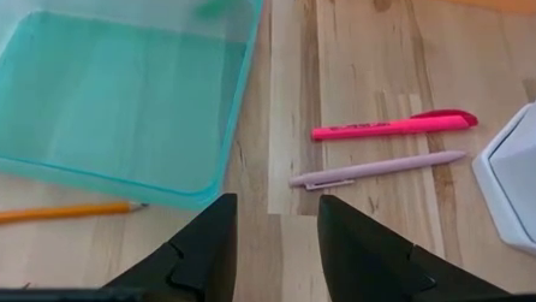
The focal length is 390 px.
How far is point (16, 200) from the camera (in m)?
0.309
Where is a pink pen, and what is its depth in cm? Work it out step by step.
Location: (338, 177)
Edge pixels: (290, 185), (463, 156)
Size in the image = sqrt((463 - 290)^2 + (185 - 156)^2) = 175 px
Actual size ≈ 14.4 cm
Depth = focal length * actual size / size in the image = 390 * 14.4 / 175 = 32.1 cm
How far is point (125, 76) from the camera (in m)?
0.355
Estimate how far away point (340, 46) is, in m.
0.365
